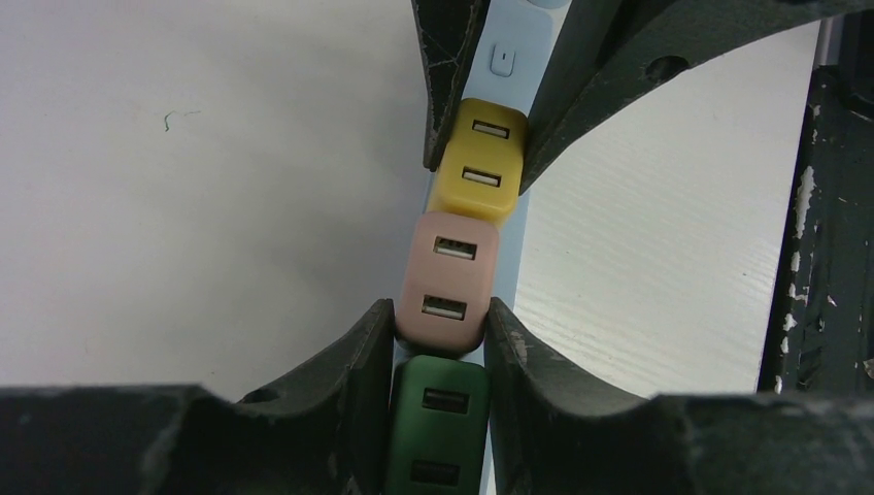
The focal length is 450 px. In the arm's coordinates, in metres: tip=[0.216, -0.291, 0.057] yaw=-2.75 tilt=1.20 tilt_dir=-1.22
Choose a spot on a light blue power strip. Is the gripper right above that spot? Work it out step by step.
Light blue power strip: pixel (502, 35)
Spot straight below the gripper: (438, 304)
Offset right in the image ≈ 0.033 m
Offset up in the image ≈ 0.132 m
Image right, in the arm's axes = (cos(yaw), sin(yaw)) = (cos(-2.75), sin(-2.75)) = (-0.924, -0.382)
Image up, in the arm's axes = (-sin(yaw), cos(yaw)) = (0.382, -0.924)
Move = offset right · image right + offset up · image up = 0.033 · (-0.924, -0.382) + 0.132 · (0.382, -0.924) = (0.020, -0.135) m
Target = tip + move = (0.216, -0.291) + (0.020, -0.135) = (0.236, -0.426) m
Distance to move = √(0.020² + (-0.135)²) = 0.136 m
Lined up (within 0.02 m)? 0.136 ≥ 0.02, so no
